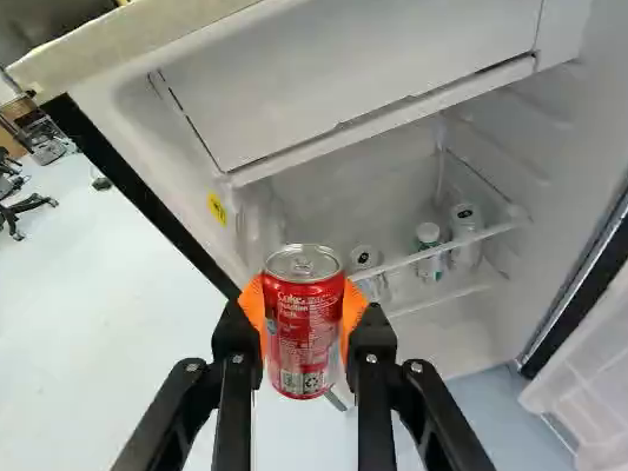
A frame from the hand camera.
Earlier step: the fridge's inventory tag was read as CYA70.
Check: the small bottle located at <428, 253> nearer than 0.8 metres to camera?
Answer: yes
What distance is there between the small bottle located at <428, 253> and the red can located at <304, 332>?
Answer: about 0.348 metres
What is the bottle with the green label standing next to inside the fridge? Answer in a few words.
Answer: Silver-white cans
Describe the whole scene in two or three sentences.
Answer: A gripper with black arms and orange fingertips holds a red Coke can in front of an open white fridge. Inside the fridge, a small bottle and some pale cans sit by a shelf. A light-coloured floor is visible, with the black base of a chair in the background at the left.
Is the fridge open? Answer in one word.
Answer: Yes
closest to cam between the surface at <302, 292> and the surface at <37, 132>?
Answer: the surface at <302, 292>
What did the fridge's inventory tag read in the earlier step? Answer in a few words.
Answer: CYA70
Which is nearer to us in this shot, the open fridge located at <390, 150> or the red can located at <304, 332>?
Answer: the red can
